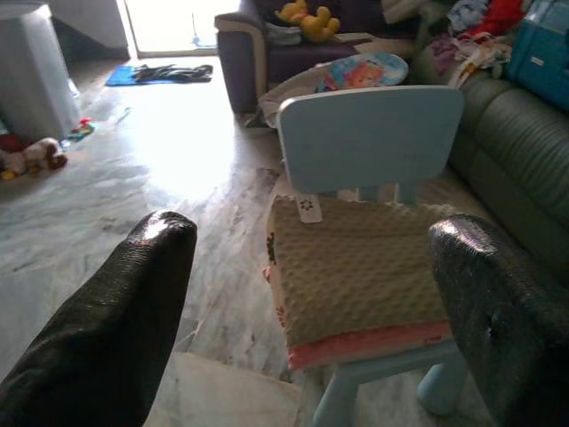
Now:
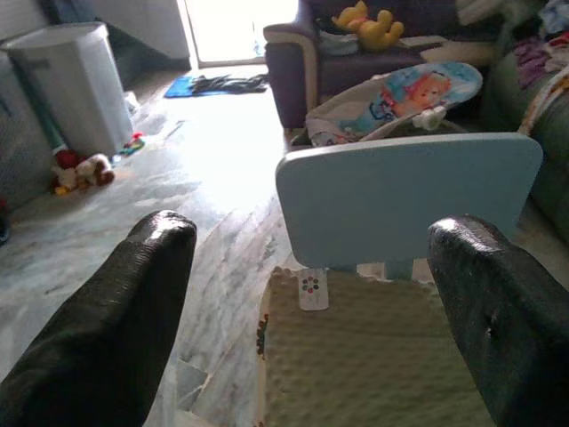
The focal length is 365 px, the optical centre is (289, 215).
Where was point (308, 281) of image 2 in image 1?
[305, 202]
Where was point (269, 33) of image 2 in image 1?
[220, 21]
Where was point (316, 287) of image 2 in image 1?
[311, 207]
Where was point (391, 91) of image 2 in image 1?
[333, 77]
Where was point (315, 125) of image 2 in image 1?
[269, 107]
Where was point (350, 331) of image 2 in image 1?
[340, 236]
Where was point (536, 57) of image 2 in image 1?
[448, 49]
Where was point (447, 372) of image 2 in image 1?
[412, 256]
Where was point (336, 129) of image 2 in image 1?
hidden
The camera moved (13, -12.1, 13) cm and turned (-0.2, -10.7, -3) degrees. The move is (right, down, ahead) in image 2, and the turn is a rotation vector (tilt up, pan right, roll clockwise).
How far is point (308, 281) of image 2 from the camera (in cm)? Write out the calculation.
Match in image 1: (305, 202)
Lens distortion: small
With the camera's turn undone = (305, 202) rotated by (0.2, 10.7, 3) degrees = (375, 203)
Disparity in y = 203 - 281 = -78 px
Pixels from centre = 203 - 215 = -12 px
Depth = (focal length × move down - pixels from centre × move ahead) / disparity = (365 × (-12.1) - (-12) × 13) / (-78) = (-4416.5 - (-156)) / (-78) = -4260.5 / (-78) = 54.6 cm
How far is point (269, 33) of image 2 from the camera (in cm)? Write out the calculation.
Match in image 1: (220, 21)
Lens distortion: small
With the camera's turn undone = (220, 21) rotated by (0.2, 10.7, 3) degrees = (299, 21)
Disparity in x = 299 - 269 = 30 px
Pixels from centre = 299 - 289 = 10 px
Depth = (focal length × move right - pixels from centre × move ahead) / disparity = (365 × 13 - 10 × 13) / 30 = (4745 - 130) / 30 = 4615 / 30 = 153.8 cm
